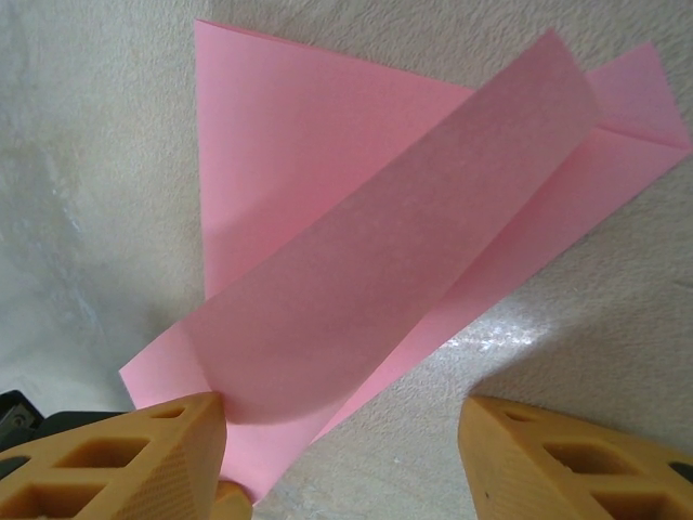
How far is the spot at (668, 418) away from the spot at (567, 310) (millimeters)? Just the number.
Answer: 24
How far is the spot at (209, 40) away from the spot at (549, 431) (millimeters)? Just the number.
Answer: 97
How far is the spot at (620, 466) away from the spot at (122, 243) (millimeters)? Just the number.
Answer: 139
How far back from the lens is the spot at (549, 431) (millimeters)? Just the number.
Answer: 73
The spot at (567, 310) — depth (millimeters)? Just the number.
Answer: 71
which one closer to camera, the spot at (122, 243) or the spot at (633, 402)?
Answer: spot at (633, 402)
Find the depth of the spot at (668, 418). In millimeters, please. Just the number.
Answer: 69
